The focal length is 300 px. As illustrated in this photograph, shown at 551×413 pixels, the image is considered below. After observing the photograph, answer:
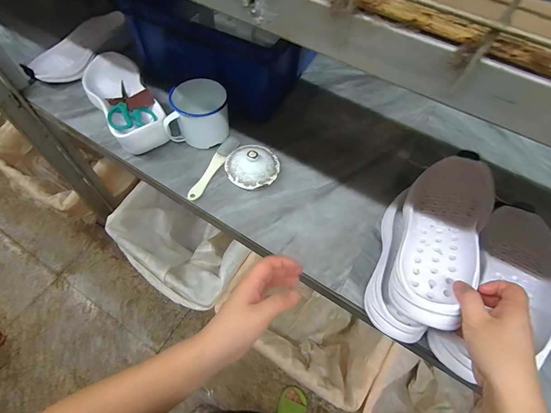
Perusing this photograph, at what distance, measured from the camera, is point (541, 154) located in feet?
2.183

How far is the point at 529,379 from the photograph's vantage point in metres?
0.270

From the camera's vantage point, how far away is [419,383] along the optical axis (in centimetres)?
103.6

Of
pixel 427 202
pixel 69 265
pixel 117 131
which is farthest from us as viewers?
pixel 69 265

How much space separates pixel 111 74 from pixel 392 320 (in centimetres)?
75.5

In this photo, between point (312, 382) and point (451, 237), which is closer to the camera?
point (451, 237)

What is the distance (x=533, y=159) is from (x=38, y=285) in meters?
1.885

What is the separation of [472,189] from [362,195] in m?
0.172

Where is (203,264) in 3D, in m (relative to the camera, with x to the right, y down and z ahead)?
(-0.268, 0.215, 1.092)

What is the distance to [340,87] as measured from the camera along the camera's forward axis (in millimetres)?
727

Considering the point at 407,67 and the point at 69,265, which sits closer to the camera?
the point at 407,67

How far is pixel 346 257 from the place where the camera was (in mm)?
502

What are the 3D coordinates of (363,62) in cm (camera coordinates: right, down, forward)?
(5.3, -8.6, 17.9)

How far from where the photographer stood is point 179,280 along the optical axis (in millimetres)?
914

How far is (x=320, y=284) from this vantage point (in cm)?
47.1

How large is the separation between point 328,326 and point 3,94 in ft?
3.815

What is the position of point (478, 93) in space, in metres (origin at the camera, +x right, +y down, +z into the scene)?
(0.105, -0.058, 0.156)

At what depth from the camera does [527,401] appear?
0.262 metres

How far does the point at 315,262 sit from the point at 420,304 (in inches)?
6.87

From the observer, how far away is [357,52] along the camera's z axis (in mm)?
176

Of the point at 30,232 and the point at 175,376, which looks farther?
the point at 30,232

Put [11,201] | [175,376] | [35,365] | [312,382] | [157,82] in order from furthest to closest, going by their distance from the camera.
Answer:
[11,201]
[35,365]
[312,382]
[157,82]
[175,376]

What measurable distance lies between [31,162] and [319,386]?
4.749 ft
